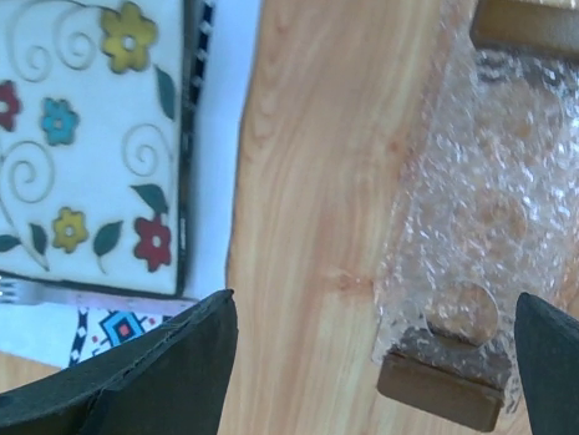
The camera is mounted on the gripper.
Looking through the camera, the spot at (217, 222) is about 385 mm away.
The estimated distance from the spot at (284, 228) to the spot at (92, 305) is 173 mm.
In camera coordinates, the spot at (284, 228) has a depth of 368 mm.
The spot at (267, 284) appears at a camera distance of 376 mm.
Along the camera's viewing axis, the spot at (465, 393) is 236 mm out.
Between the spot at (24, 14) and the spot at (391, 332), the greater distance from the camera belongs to the spot at (24, 14).
